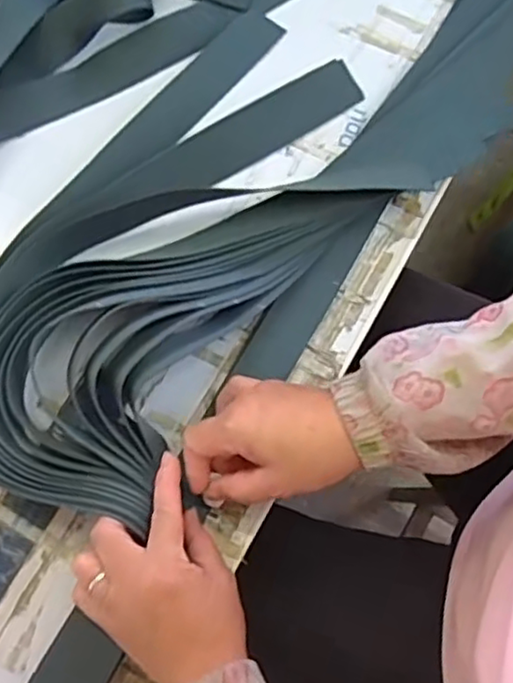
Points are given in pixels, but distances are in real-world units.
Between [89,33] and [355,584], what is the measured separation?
0.511 metres

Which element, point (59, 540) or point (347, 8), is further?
point (347, 8)

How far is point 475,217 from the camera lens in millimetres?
1286

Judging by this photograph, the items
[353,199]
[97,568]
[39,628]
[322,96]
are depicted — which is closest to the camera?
[97,568]

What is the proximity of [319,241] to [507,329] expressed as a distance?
177 mm

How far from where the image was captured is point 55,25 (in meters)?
0.581

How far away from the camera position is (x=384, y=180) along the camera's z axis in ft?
1.665

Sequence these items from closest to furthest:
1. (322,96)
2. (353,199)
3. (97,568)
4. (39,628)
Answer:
(97,568) → (39,628) → (353,199) → (322,96)

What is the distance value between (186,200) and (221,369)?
0.446 feet

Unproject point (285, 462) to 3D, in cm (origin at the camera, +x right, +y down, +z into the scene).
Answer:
(1.8, 7.4, 39.8)

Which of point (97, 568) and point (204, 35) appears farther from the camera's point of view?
point (204, 35)

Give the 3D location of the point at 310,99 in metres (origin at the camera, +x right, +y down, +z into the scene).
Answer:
(0.045, -0.201, 0.576)

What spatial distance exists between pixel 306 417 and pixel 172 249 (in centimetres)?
19.5

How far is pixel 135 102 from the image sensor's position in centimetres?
58.8

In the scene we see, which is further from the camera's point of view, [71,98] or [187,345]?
[71,98]

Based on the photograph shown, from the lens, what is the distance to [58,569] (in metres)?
0.459

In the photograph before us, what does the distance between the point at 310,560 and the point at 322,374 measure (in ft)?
0.513

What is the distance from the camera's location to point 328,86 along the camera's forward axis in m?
0.579

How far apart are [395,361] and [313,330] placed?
12.1cm

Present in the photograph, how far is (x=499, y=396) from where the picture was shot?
14.76 inches

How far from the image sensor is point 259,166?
0.559 metres

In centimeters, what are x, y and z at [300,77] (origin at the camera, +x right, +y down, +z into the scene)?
(3.7, -21.9, 57.5)

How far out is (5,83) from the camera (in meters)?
0.564
